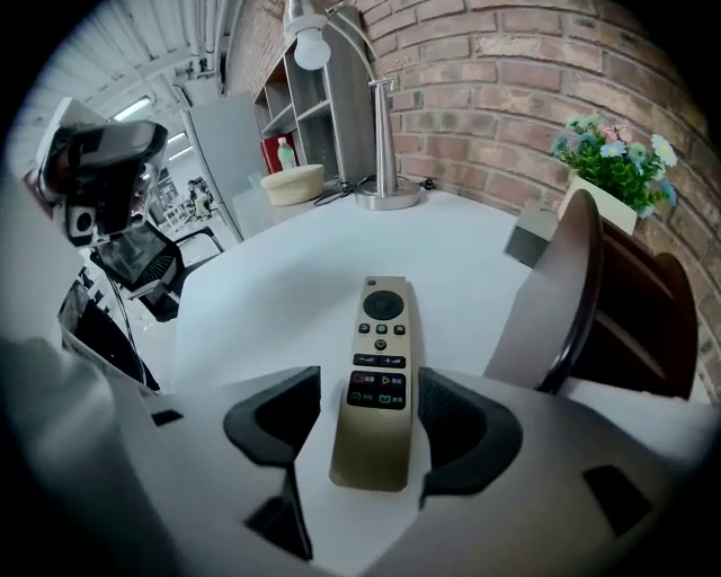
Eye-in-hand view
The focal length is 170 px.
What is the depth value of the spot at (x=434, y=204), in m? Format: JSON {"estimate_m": 0.332}
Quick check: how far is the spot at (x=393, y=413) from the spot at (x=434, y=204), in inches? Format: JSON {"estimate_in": 14.7}
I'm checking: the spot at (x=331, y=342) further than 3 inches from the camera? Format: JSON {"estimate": true}
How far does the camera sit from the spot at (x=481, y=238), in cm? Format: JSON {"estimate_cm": 23.3}
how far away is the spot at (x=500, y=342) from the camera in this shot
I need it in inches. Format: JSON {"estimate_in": 4.9}
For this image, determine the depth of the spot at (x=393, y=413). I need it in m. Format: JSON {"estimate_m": 0.091}
